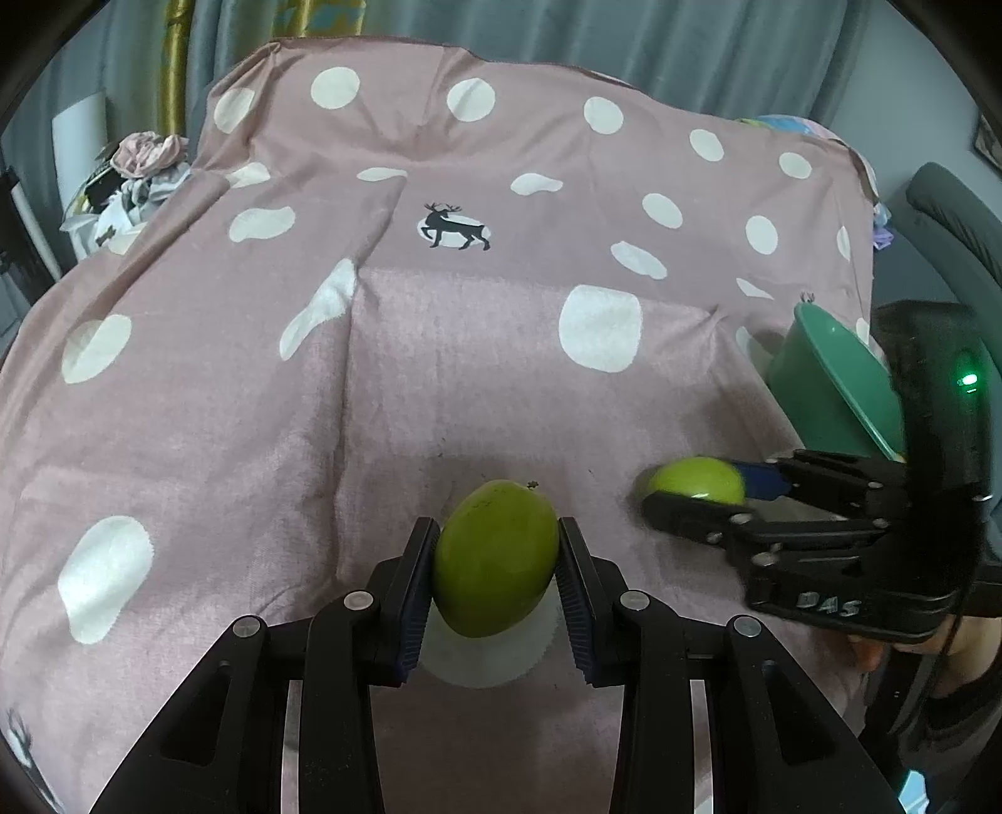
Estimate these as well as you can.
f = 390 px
In the picture, would the green bowl at (826, 380) be moved right or left to get to the large green fruit at (499, 543)?
left

Ignoring horizontal offset, is the large green fruit at (499, 543) down or up from the green bowl at (826, 380) in the frame?
down

Is the large green fruit at (499, 543) narrow enough for fingers limited to a 5 centimetres opening? Return a boolean.
true

Imagine the robot picked up the large green fruit at (499, 543) and placed it at the green bowl at (826, 380). Would it have moved the object closer to the camera or farther from the camera?
farther

